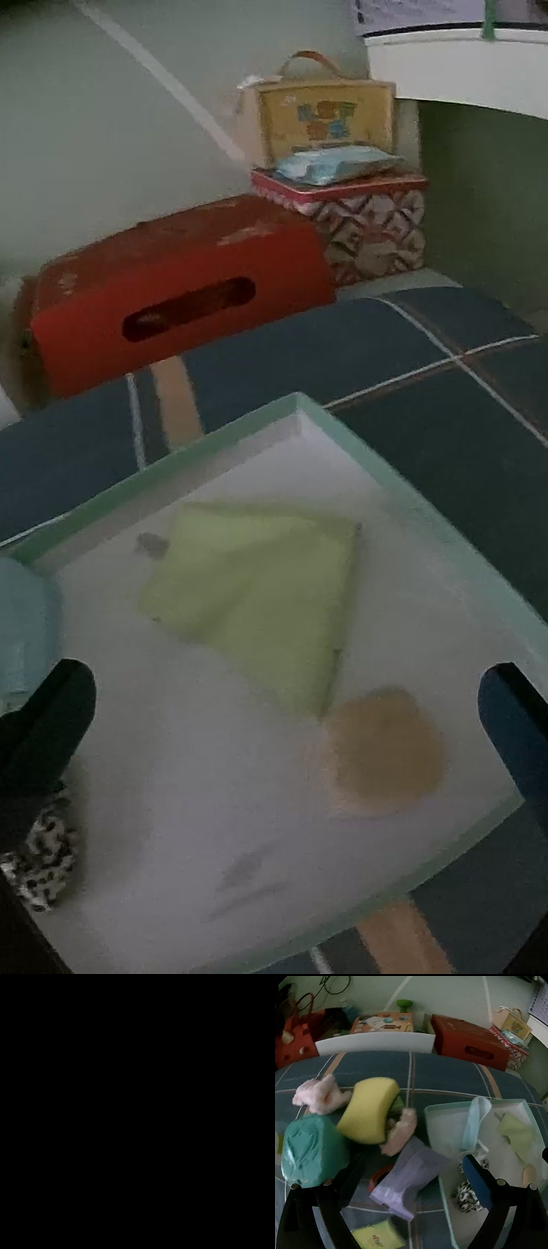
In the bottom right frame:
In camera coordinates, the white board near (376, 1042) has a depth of 34.5 cm.
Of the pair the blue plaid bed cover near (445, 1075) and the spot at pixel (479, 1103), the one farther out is the blue plaid bed cover near (445, 1075).
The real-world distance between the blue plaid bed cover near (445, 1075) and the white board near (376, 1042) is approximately 23.2 cm.
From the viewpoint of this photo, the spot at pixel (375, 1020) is 39.1 cm away.
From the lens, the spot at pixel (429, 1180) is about 13.7 cm away.
